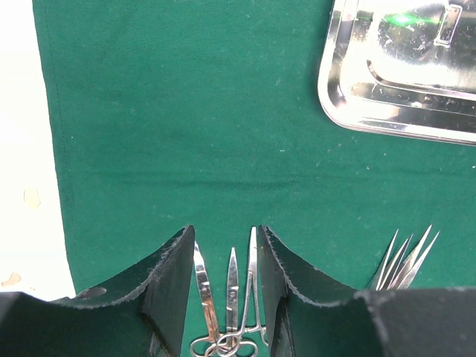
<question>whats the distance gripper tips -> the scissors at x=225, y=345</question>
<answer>7.8 in, roughly.</answer>
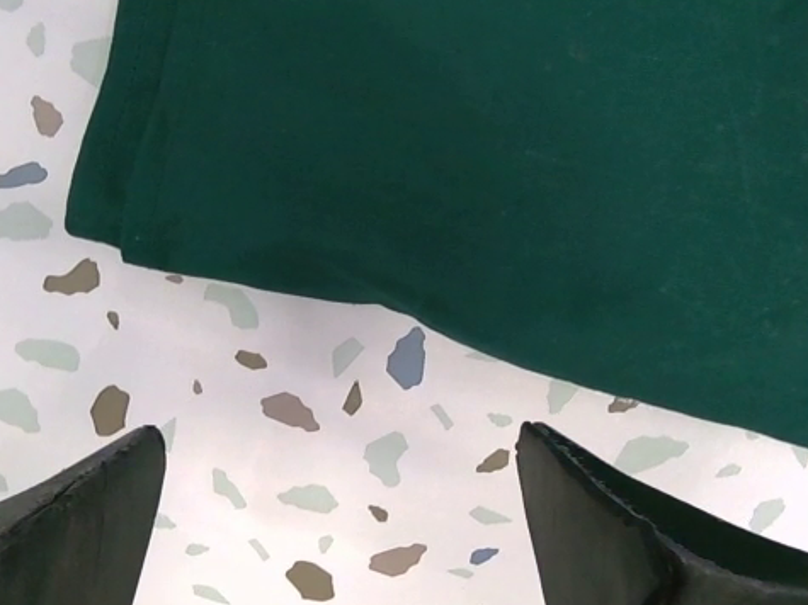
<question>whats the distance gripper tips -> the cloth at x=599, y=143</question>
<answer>4.4 in, roughly.</answer>
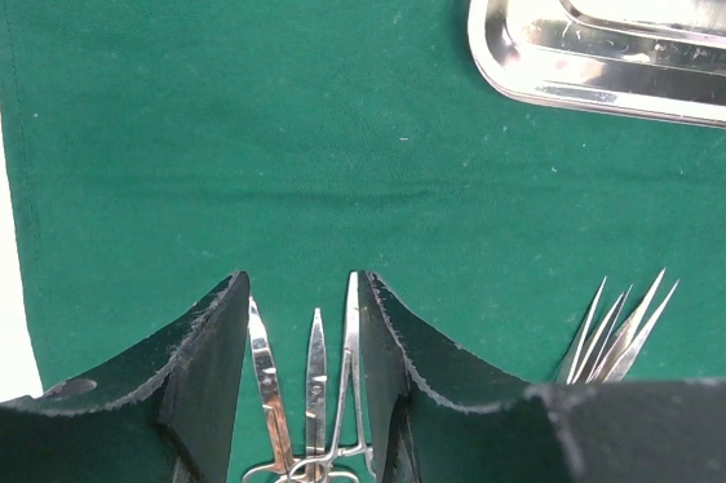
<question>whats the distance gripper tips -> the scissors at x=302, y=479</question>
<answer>7.8 in, roughly.</answer>
